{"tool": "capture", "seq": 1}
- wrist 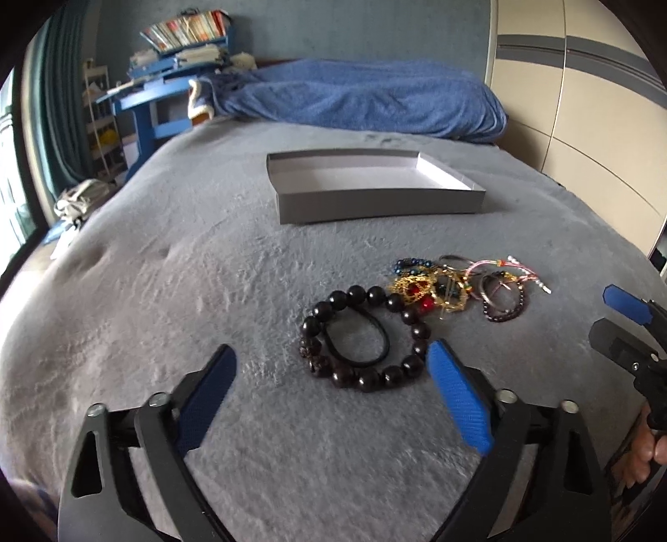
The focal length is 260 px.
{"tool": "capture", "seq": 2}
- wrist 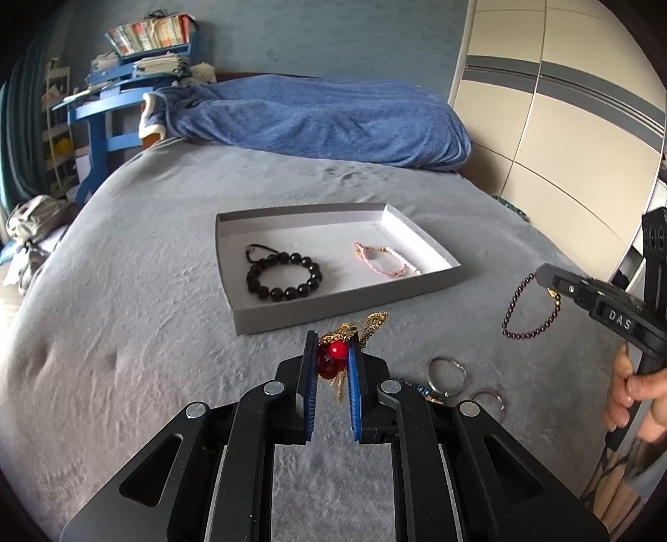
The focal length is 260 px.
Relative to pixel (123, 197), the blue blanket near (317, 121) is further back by 18 in.
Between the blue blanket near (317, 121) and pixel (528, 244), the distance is 33 in.
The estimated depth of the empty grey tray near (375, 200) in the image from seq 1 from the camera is 11 in.
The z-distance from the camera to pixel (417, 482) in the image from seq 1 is 4 in.
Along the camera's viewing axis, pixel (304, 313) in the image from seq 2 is 9 in out.
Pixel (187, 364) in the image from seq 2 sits 7 in from the camera.
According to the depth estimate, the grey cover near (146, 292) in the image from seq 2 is 9 in from the camera.
